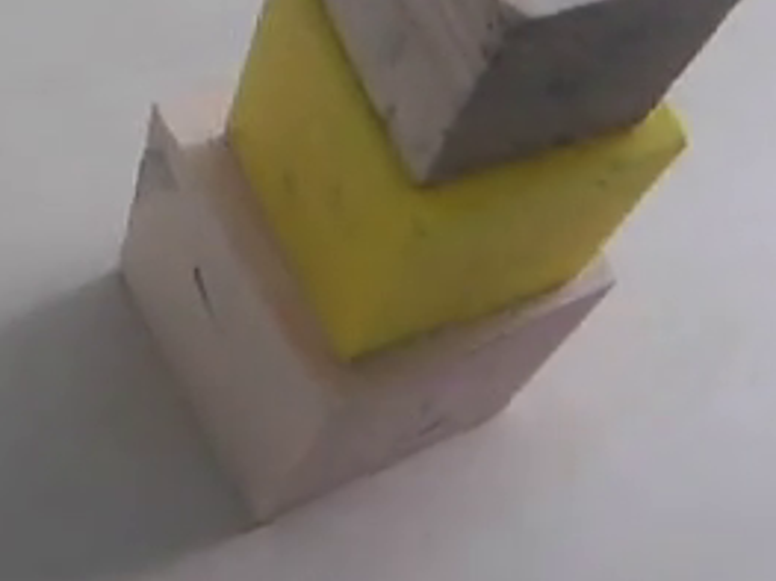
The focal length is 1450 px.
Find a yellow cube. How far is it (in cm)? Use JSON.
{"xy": [399, 261], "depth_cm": 26.1}
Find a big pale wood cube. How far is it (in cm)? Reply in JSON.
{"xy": [299, 420], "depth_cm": 31.4}
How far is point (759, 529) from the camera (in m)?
0.40
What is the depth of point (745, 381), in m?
0.42
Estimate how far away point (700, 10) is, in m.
0.23
